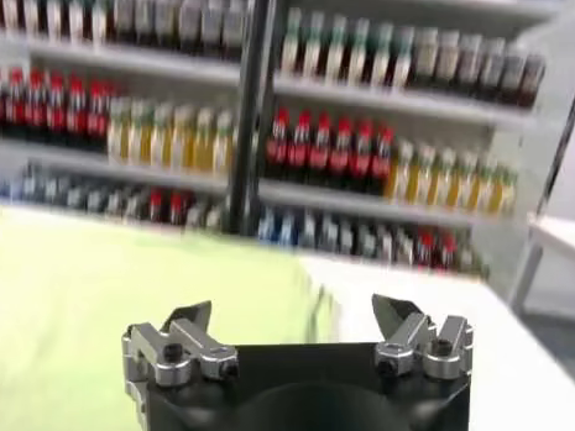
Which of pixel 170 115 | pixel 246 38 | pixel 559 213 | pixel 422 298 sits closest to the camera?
pixel 422 298

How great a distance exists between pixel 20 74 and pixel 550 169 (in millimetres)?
1791

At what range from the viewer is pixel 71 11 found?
1297 mm

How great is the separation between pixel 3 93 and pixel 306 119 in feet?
3.495

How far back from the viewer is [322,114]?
5.240ft

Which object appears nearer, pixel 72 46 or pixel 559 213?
pixel 72 46

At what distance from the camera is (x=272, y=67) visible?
1.304 metres

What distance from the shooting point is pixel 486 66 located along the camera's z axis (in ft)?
4.291

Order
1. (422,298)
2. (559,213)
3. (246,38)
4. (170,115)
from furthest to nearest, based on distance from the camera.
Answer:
(559,213), (170,115), (246,38), (422,298)

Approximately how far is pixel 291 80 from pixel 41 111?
35.08 inches

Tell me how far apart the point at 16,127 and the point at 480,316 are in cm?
158.5

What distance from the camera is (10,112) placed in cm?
143.7

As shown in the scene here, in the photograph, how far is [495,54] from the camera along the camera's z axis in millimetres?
1298

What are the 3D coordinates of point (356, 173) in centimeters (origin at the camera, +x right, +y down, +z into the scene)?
(24.7, -15.0, 146.9)

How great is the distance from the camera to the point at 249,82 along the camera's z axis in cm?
127.2

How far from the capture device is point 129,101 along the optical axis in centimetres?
144.0

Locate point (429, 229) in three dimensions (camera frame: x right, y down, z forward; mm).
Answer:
(545, 52, 1576)

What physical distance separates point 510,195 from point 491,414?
43.48 inches

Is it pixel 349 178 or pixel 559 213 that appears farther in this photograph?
pixel 559 213

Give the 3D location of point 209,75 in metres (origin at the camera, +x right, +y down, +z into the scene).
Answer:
(-0.253, -0.453, 1.333)

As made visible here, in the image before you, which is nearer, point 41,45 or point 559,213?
point 41,45

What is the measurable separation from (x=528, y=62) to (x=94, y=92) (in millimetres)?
1453

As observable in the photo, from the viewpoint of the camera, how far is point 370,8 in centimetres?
150.7
